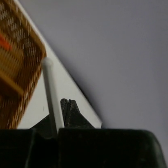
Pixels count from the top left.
Depth reading at the brown woven wicker cutlery tray near (24,54)?
A. 121 millimeters
B. 363 millimeters
C. 210 millimeters
D. 629 millimeters
=> B.
Give the depth of the spot at (94,87) relative to the camera.
A. 633 millimeters
B. 1382 millimeters
C. 3015 millimeters
D. 290 millimeters
=> A.
What's the distance from my viewpoint to the spot at (110,90)?
A. 291 millimeters
B. 627 millimeters
=> B.
depth check: the spot at (34,51) beyond the spot at (86,104)?
A. Yes
B. No
=> B.
I'd like the distance from the camera to the spot at (71,117).
A. 149 millimeters
B. 97 millimeters
C. 63 millimeters
=> B.
Distance between the spot at (34,51) and the brown woven wicker cutlery tray near (24,54) please
=> 27 millimeters
